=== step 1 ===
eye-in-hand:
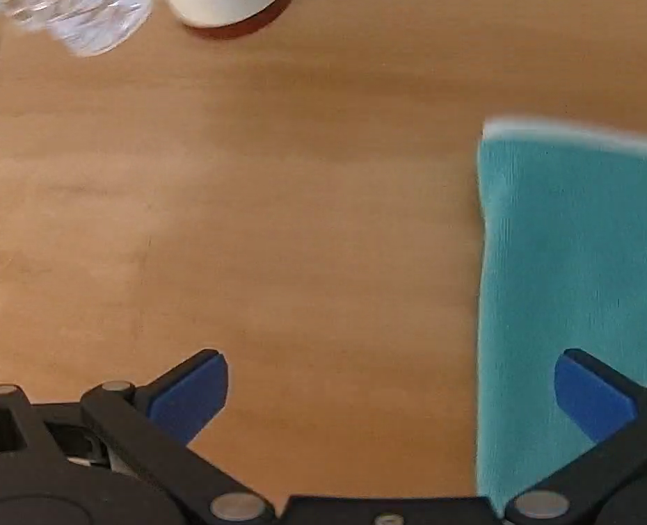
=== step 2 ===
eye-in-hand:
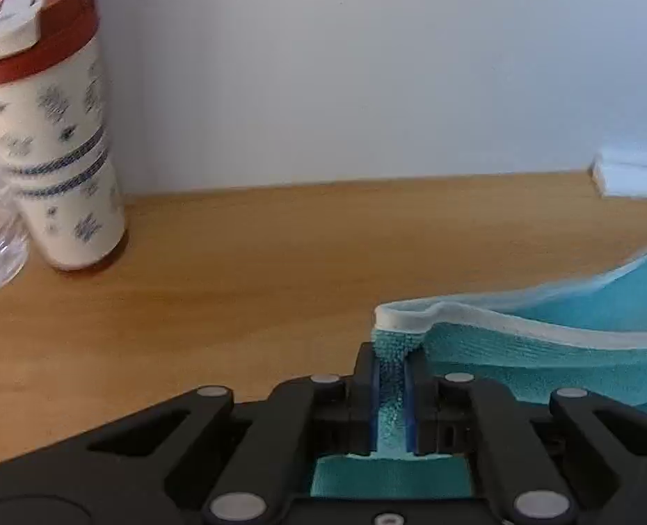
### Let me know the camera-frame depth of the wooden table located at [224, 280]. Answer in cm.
33.9

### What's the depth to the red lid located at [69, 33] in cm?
21.1

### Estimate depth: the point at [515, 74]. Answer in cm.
33.5

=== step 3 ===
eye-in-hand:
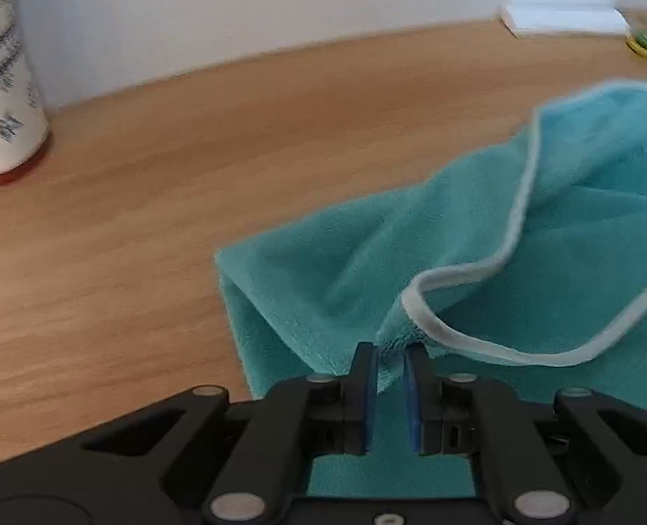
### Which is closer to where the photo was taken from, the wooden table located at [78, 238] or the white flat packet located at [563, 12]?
wooden table

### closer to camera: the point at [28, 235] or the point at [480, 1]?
point at [28, 235]

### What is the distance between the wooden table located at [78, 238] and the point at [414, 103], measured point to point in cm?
23.1

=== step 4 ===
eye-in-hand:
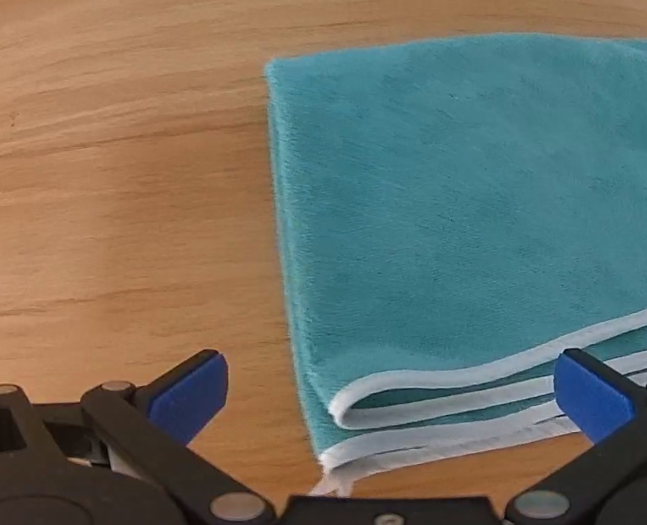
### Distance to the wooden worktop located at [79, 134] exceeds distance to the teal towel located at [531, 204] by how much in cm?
3.5

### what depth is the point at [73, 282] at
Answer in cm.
22.4

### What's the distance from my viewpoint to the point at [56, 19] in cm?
27.2

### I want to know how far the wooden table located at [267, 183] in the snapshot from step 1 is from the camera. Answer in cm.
21.2

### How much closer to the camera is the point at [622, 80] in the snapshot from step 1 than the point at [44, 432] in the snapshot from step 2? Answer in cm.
7.2

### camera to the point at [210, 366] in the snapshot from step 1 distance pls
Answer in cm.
12.7

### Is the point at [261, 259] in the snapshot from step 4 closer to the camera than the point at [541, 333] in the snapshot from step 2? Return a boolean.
false

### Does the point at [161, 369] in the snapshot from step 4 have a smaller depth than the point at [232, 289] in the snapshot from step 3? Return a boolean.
true

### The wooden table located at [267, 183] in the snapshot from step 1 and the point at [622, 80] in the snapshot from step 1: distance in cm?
16.4

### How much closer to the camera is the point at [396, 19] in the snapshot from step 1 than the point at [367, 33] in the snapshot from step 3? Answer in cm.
16.9

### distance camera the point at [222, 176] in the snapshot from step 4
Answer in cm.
23.0

